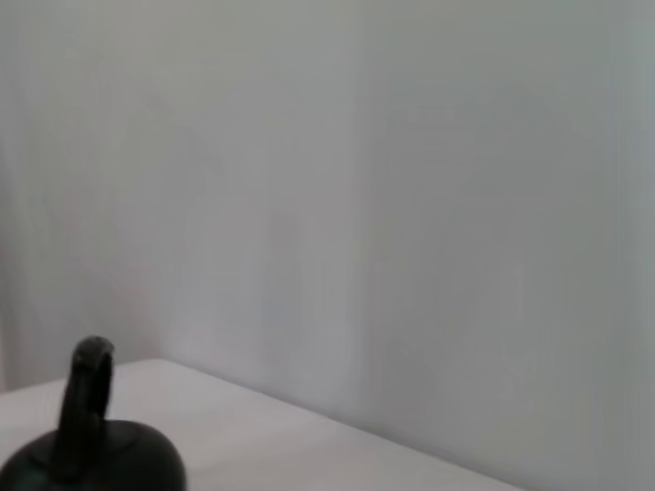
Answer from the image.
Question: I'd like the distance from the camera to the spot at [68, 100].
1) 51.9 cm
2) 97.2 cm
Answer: 2

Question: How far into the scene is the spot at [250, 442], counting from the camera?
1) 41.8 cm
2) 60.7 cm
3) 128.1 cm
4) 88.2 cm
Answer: 2

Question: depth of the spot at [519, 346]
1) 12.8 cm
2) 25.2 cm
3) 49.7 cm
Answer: 3

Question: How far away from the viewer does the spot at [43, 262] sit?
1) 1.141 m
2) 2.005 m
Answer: 1

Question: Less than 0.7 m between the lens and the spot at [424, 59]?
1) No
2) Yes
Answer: 2

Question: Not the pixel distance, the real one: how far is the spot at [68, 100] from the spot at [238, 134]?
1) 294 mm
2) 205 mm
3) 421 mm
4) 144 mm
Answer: 3

